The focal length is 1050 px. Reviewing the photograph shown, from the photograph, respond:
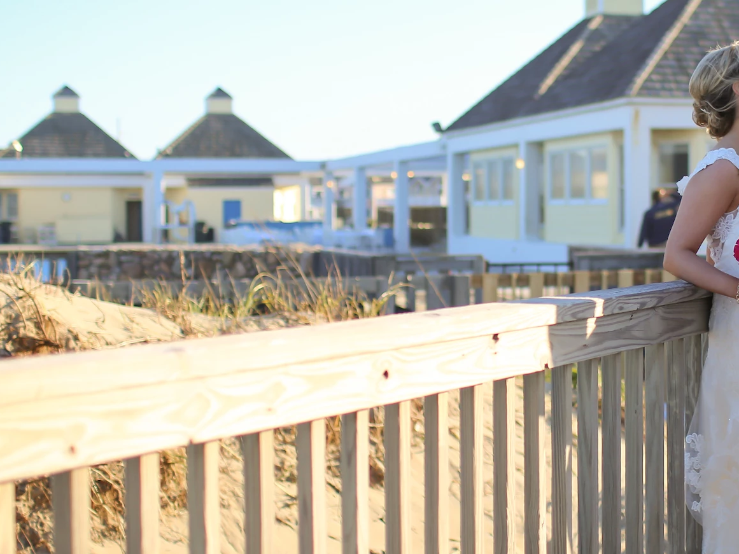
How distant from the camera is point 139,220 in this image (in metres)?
46.8

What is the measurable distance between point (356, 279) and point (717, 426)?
6074mm

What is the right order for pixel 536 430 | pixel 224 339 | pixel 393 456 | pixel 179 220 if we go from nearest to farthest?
pixel 224 339
pixel 393 456
pixel 536 430
pixel 179 220

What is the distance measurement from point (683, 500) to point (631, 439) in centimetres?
45

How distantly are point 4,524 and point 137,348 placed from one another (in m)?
0.33

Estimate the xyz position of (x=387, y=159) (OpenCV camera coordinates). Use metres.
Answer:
(0.59, -3.58, 32.13)

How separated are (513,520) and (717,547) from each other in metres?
0.95

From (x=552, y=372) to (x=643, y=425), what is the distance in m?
0.62

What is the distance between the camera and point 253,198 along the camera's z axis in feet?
157

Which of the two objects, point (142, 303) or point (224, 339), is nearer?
point (224, 339)

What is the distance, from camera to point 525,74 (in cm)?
2938

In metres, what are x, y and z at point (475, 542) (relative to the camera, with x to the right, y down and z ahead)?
(0.27, 0.67, 2.65)

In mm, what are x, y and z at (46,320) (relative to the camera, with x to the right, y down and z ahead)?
(-1395, 187, 4840)

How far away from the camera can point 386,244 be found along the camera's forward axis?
32192mm

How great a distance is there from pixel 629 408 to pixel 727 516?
53cm

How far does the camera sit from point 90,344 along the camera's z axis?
5.04 meters

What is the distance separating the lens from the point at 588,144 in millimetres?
22927

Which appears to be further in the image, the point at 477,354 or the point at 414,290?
the point at 414,290

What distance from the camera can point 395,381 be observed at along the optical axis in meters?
2.28

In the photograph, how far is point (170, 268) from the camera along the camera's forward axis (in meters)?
20.8

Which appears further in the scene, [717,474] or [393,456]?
[717,474]

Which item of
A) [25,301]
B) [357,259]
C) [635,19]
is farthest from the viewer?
[635,19]

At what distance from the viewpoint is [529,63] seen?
30.1 meters
